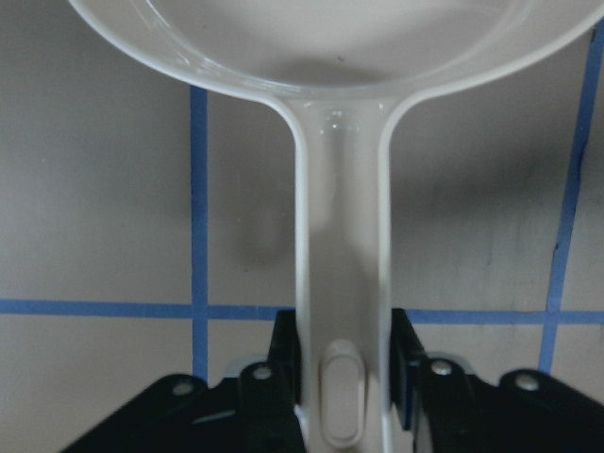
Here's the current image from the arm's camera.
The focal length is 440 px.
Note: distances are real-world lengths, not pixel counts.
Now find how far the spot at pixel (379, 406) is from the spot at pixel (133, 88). approx. 21.8cm
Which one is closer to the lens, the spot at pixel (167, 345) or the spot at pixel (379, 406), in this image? the spot at pixel (379, 406)
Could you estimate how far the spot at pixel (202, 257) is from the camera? approx. 27.8cm
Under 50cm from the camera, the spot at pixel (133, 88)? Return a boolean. true
